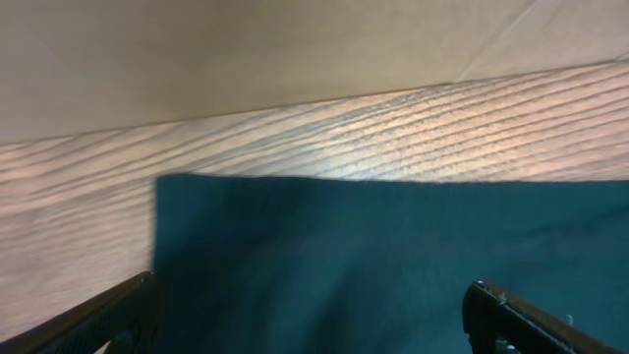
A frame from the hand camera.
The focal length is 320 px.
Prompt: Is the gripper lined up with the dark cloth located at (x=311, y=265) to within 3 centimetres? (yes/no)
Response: no

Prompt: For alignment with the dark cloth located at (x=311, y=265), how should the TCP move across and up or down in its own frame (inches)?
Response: left 0.1 and down 2.5

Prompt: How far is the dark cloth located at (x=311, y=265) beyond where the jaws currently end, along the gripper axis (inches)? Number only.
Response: 3.2

